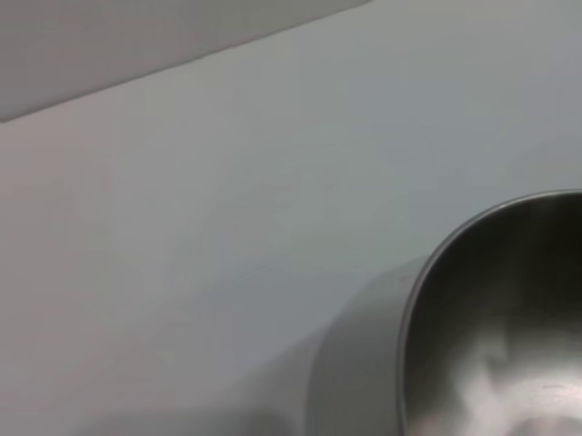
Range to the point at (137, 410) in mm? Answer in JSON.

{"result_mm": 298}

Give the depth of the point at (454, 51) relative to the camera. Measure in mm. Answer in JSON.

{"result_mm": 484}

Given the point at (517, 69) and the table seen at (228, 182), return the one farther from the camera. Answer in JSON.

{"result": "point at (517, 69)"}

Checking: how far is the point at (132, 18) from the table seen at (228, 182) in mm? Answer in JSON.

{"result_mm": 142}

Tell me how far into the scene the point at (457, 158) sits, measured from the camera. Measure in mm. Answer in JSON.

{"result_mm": 406}

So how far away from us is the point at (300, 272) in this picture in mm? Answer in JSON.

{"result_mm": 349}

